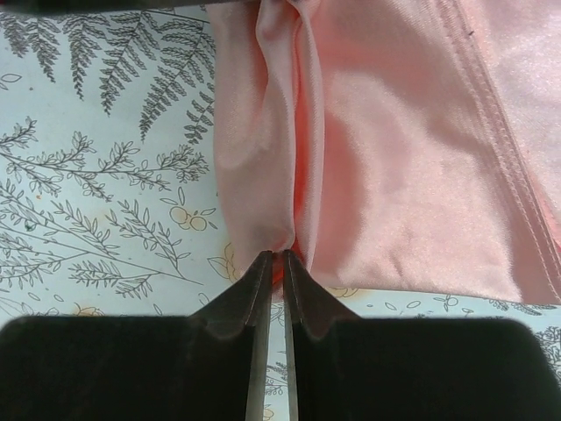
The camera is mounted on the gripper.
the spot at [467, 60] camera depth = 0.13 metres
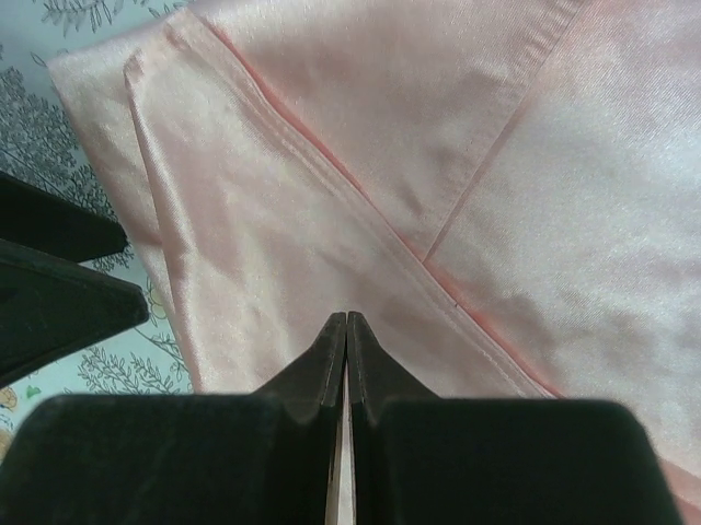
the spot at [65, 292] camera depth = 0.12 metres
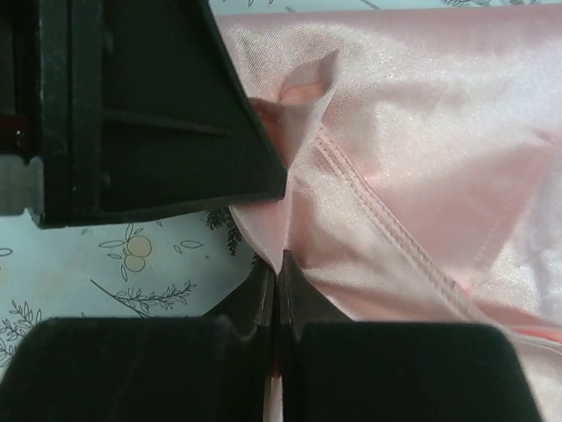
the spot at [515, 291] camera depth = 0.18 metres
